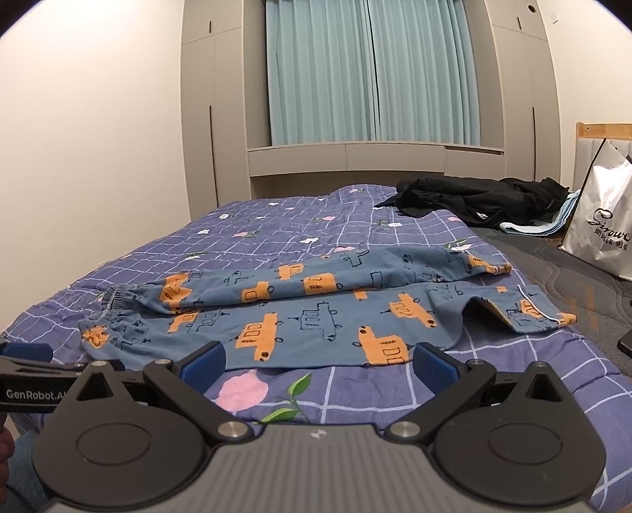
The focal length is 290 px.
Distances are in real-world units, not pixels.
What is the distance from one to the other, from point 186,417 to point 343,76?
255.2 cm

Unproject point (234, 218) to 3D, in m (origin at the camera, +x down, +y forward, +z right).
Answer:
(-0.208, 1.058, -0.319)

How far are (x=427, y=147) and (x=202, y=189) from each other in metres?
1.66

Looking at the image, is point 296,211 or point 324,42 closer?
point 296,211

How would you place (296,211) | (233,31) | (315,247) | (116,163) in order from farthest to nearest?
(233,31), (116,163), (296,211), (315,247)

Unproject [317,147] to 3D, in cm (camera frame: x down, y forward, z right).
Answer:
(-85.0, 184.4, -1.3)

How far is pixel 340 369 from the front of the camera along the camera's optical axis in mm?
244

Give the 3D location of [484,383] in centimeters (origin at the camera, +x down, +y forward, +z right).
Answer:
(3.1, 7.0, 4.7)

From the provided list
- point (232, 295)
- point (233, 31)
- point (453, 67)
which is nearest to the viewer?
point (232, 295)

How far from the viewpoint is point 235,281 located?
1.423 feet

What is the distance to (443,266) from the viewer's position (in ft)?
1.42

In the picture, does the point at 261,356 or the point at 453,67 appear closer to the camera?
the point at 261,356

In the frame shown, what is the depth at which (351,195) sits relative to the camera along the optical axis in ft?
4.12

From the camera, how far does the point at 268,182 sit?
2075 mm

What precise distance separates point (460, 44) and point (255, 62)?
1.73 meters

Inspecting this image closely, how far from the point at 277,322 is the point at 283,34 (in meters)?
2.65

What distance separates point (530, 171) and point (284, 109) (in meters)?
2.00

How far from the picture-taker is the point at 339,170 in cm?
188.4

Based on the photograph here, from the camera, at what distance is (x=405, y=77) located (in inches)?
75.03

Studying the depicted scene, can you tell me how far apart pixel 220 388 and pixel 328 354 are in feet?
0.34

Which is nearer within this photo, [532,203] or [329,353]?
[329,353]

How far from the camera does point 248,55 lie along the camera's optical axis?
1700mm

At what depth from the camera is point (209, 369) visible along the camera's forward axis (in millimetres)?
107
